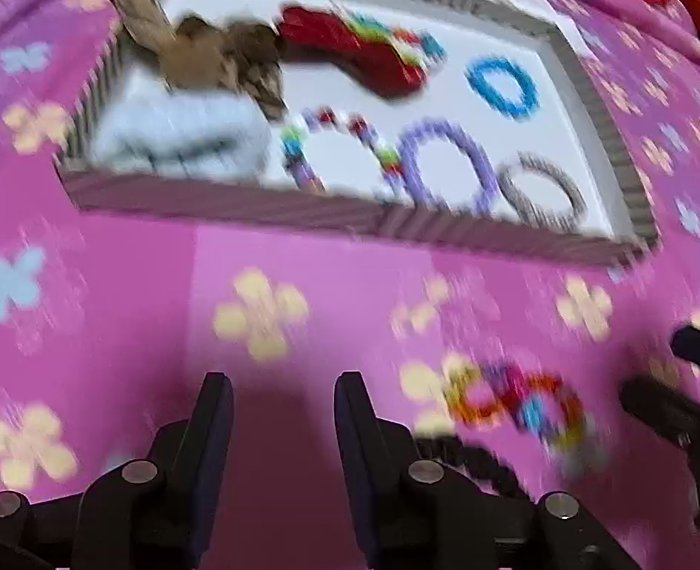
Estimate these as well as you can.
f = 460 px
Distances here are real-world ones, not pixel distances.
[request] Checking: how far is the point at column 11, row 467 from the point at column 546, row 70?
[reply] 18.0 in
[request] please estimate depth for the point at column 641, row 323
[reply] 9.9 in
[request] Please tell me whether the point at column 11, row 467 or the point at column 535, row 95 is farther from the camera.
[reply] the point at column 535, row 95
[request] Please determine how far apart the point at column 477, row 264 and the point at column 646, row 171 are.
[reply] 9.1 in
